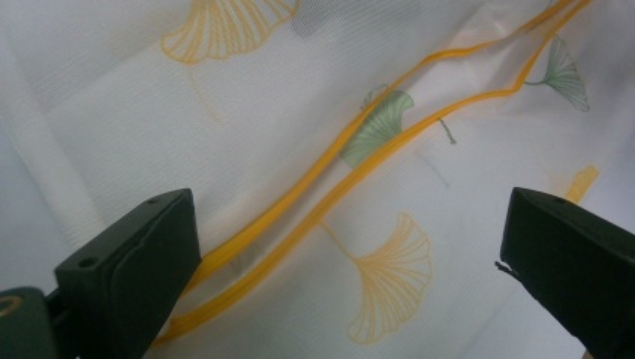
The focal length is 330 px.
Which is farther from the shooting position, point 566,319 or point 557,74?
point 557,74

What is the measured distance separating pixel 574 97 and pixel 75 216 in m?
0.265

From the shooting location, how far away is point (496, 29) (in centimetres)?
19.5

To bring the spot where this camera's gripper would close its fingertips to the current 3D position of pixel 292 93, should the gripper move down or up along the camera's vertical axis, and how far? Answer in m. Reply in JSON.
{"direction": "up", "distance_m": 0.047}

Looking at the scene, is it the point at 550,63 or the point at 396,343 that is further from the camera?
the point at 550,63

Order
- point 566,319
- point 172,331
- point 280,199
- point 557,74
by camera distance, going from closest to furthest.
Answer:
point 566,319, point 172,331, point 280,199, point 557,74

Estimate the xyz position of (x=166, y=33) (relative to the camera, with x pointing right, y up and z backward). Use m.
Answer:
(-0.066, 0.064, -0.141)

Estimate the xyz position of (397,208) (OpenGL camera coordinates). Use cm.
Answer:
(3.6, -1.3, -14.7)

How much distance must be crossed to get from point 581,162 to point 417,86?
0.110 meters

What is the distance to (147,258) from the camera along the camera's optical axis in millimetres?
69

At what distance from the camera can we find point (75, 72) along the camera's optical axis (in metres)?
0.127

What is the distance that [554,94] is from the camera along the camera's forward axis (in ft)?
0.637

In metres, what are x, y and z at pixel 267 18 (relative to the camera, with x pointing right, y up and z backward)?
(-0.024, 0.078, -0.156)

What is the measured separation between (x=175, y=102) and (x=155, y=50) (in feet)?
0.085

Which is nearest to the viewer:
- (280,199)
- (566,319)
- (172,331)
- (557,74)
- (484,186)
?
(566,319)

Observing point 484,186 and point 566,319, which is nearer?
point 566,319

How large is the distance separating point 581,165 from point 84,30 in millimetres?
259

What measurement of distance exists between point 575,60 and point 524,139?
0.261 ft

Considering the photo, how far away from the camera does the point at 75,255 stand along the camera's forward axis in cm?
6.1

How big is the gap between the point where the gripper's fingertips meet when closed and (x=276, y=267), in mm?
39

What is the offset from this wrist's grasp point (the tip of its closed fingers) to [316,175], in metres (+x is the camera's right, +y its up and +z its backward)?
(-0.010, 0.009, -0.027)

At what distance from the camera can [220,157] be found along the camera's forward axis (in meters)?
0.132

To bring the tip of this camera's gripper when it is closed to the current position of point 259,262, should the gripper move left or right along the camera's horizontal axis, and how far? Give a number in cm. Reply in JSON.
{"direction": "left", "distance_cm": 3.2}

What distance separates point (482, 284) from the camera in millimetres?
149

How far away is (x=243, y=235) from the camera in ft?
0.413

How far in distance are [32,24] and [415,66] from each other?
17.0 cm

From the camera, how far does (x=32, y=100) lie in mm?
120
